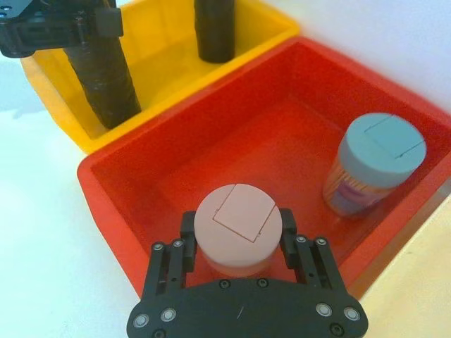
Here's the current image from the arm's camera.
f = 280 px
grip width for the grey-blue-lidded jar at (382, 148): 4.7 centimeters
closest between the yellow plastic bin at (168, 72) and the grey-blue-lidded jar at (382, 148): the grey-blue-lidded jar
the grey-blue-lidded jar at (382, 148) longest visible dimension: 8.9 centimeters
